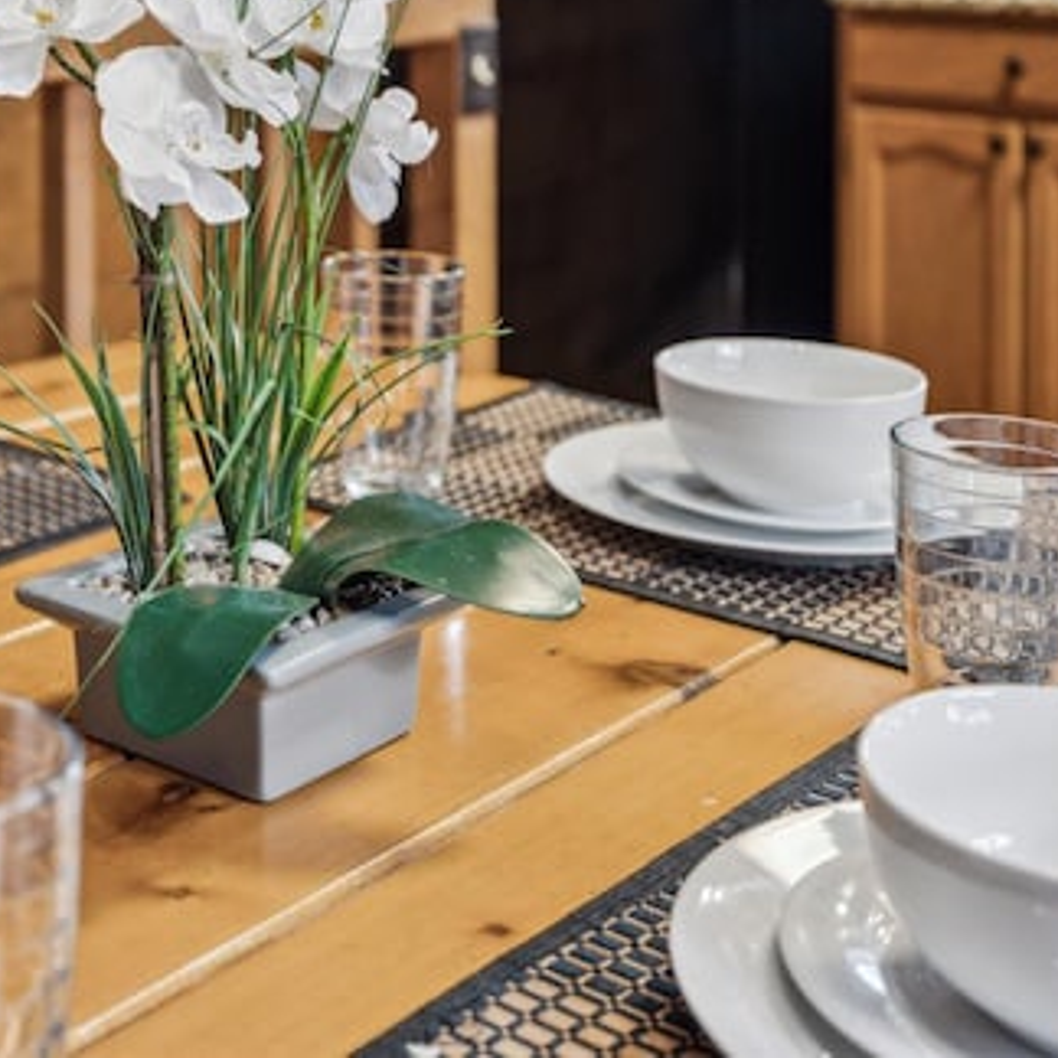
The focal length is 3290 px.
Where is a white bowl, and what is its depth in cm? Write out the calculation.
Pixel: (785, 419)
Endpoints: (657, 396), (922, 409)
Apparent size = sqrt((922 - 657)**2 + (409 - 396)**2) = 265 px
Real size ~ 13.6 cm
Distance = focal length * real size / apparent size = 3290 * 13.6 / 265 = 168.8 cm
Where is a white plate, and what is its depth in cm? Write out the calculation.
Pixel: (654, 517)
Endpoints: (543, 462), (893, 556)
Apparent size = sqrt((893 - 543)**2 + (556 - 462)**2) = 362 px
Real size ~ 19.5 cm
Distance = focal length * real size / apparent size = 3290 * 19.5 / 362 = 177.2 cm
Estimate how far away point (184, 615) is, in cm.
137.8
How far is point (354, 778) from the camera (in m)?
1.43
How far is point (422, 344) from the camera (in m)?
1.74
